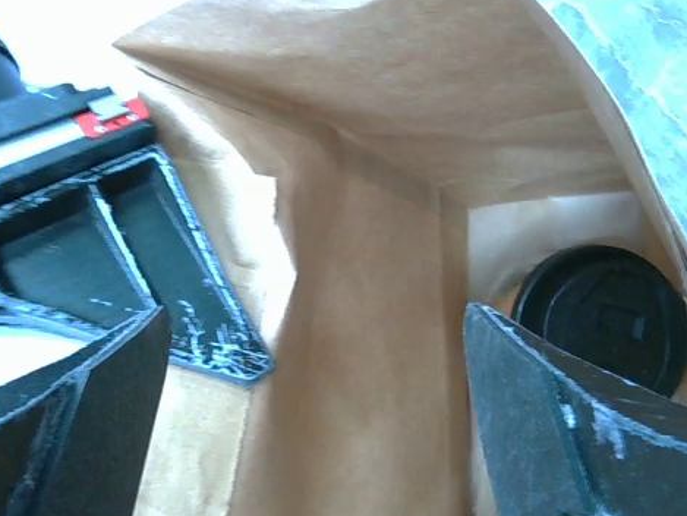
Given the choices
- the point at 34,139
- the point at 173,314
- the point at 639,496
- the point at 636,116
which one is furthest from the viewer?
the point at 636,116

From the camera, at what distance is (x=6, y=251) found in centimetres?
16.3

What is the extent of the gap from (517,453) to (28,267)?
0.141m

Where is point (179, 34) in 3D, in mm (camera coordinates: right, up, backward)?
(-58, 78, -197)

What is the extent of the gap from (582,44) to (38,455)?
0.440 metres

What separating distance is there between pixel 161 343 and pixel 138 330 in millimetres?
16

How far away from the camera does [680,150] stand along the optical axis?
1.171 feet

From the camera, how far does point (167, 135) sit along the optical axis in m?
0.196

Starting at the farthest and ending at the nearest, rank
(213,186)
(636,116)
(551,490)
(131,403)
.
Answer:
(636,116) → (213,186) → (131,403) → (551,490)

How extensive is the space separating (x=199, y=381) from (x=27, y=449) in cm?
11.7

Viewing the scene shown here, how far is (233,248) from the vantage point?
0.200 metres

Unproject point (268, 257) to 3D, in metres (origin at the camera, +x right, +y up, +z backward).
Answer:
(-0.026, 0.000, -0.201)

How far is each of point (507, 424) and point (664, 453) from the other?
0.174 feet

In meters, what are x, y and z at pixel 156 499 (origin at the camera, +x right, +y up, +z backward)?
(-0.061, -0.079, -0.185)

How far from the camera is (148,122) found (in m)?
0.170

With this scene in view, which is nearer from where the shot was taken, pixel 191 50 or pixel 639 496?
pixel 639 496

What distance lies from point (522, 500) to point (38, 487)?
3.23 inches

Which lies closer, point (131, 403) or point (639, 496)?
point (639, 496)

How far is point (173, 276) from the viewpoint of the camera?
0.180 meters

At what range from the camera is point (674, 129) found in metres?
0.361

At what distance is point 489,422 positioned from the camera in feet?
0.419

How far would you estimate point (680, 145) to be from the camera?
35.7 centimetres

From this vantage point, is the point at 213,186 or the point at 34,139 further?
the point at 213,186
